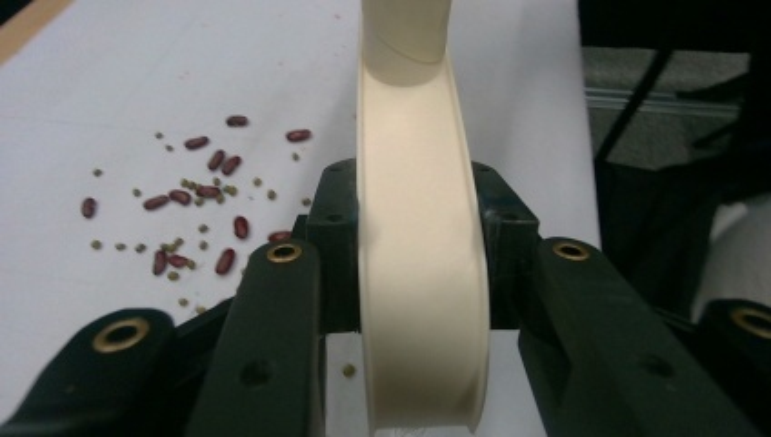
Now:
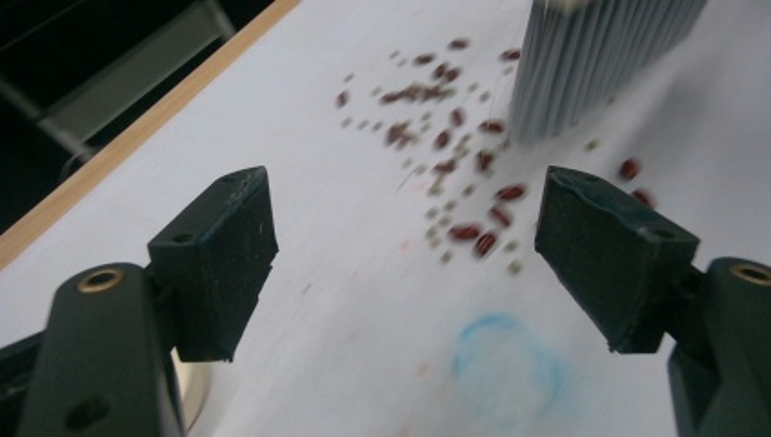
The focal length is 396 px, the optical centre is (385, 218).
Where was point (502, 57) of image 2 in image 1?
[288, 138]
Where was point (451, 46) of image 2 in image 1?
[227, 125]
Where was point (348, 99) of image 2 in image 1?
[98, 206]
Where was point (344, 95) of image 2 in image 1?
[93, 201]
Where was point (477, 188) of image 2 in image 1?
hidden
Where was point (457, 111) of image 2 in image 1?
[241, 219]
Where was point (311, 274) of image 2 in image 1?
out of view
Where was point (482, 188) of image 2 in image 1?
hidden
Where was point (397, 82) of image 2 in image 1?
[162, 179]
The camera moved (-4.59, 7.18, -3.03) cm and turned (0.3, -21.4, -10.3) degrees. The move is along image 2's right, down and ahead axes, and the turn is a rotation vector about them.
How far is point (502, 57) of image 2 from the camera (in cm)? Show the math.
In image 1: (288, 138)
Lens distortion: small
Corrected for the turn = (288, 138) rotated by (-0.3, 21.4, 10.3) degrees = (453, 139)
Parallax in y = 139 − 57 = 82 px
Pixels from centre = 139 − 218 = -79 px
Depth = (focal length × move down − pixels from centre × move ahead) ÷ parallax = (396 × 7.18 − (-79) × (-3.03)) ÷ 82 = (2843.28 − 239.37) ÷ 82 = 2603.91 ÷ 82 = 31.8 cm
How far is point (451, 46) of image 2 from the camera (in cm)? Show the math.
In image 1: (227, 125)
Lens distortion: small
Corrected for the turn = (227, 125) rotated by (-0.3, 21.4, 10.3) degrees = (399, 121)
Parallax in y = 121 − 46 = 75 px
Pixels from centre = 121 − 218 = -97 px
Depth = (focal length × move down − pixels from centre × move ahead) ÷ parallax = (396 × 7.18 − (-97) × (-3.03)) ÷ 75 = (2843.28 − 293.91) ÷ 75 = 2549.37 ÷ 75 = 34.0 cm
